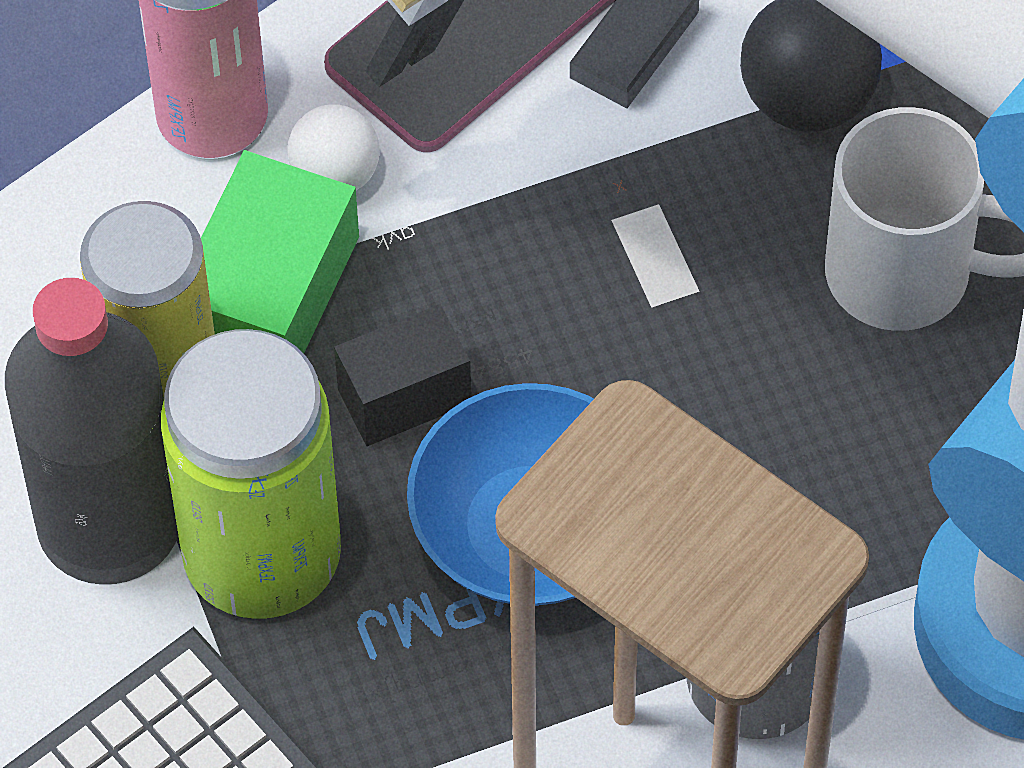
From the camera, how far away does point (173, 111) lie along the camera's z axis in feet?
6.817

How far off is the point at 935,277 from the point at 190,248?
1.123ft

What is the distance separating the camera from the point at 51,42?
2.574m

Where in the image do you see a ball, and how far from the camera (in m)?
(808, 65), 2.062 m

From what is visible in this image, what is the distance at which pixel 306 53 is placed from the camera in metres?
2.139

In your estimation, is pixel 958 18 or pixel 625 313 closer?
pixel 958 18

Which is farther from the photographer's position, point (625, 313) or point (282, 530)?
point (625, 313)

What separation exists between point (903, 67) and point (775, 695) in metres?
0.361

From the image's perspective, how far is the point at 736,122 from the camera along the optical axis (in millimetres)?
2117

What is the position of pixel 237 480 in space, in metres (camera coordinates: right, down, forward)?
(-0.115, 0.040, 1.880)

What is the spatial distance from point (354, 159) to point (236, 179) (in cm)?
5.7

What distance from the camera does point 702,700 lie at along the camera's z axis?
1.951 meters

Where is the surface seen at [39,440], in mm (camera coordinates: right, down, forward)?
(-199, 24, 1894)

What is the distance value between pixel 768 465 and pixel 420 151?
0.755ft

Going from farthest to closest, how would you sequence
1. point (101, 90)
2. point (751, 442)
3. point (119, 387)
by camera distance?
point (101, 90), point (751, 442), point (119, 387)

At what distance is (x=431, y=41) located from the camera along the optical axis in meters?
1.981

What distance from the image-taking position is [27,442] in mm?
1906

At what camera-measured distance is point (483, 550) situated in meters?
2.005
